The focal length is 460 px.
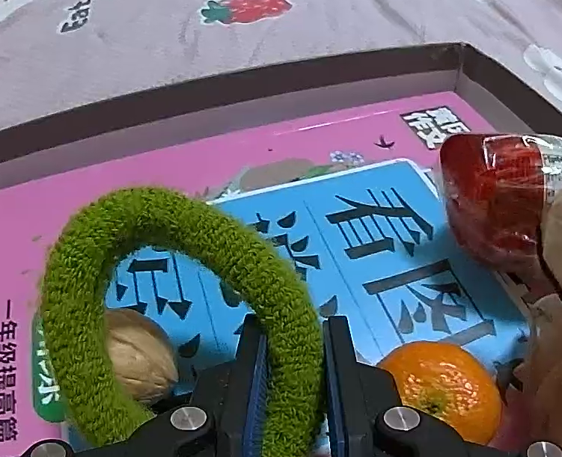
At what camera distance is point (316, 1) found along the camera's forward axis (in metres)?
0.353

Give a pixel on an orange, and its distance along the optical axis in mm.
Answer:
(445,388), 106 mm

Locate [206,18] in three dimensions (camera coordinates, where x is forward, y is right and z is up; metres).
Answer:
(0.327, -0.059, 0.161)

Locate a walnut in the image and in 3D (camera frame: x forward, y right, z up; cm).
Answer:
(140, 361), at (12.4, -4.0, -3.8)

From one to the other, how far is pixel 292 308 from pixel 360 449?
4.2 cm

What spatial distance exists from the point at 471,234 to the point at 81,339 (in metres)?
0.126

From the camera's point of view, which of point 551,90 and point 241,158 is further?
point 551,90

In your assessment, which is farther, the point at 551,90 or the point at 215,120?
the point at 551,90

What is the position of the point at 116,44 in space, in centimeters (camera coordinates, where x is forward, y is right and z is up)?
(30.5, -12.2, 13.4)

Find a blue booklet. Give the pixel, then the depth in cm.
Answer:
(382,258), 17.6 cm

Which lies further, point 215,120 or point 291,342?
point 215,120

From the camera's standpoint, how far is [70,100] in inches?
10.27

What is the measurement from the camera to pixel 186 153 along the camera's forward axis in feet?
0.730

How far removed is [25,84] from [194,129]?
15.0cm

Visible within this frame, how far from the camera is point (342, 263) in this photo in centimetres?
17.5

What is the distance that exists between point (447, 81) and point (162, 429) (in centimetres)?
24.8

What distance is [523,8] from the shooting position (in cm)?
36.0

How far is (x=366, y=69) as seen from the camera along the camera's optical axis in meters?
0.241

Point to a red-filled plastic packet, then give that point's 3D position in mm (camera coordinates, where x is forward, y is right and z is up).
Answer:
[495, 197], at (137, 69, 10)

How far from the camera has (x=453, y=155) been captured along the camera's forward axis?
14.9 centimetres

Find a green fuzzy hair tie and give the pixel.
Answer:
[188, 316]

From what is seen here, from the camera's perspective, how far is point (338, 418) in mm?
84

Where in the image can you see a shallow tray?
[203,88]
